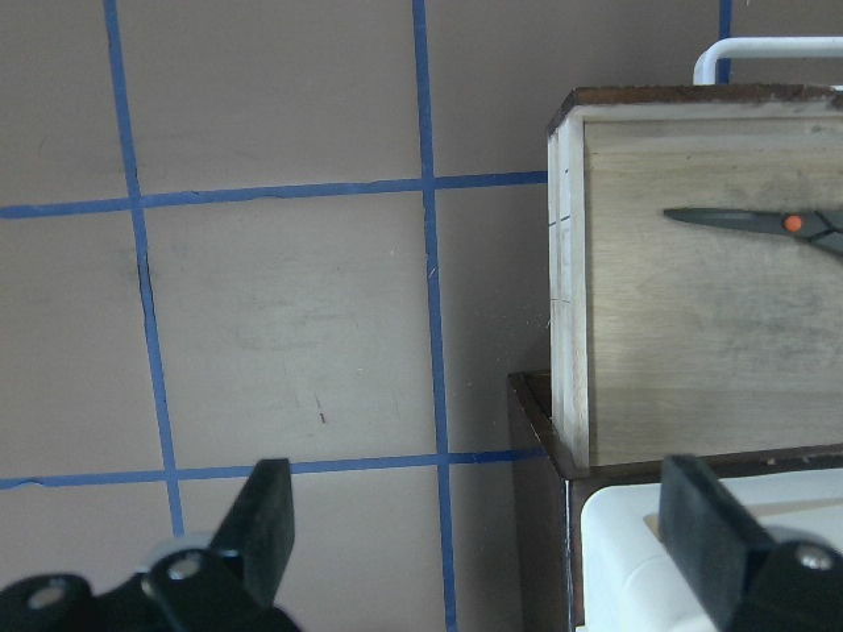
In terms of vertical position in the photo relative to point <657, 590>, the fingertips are further up.
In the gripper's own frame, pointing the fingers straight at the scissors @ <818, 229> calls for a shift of 227 millimetres right and 43 millimetres up.
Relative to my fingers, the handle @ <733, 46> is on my right.
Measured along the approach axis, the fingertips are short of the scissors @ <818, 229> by 249 millimetres.
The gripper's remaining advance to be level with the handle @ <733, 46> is 229 millimetres.
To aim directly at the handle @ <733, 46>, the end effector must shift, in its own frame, up.
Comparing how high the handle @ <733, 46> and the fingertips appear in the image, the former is higher.
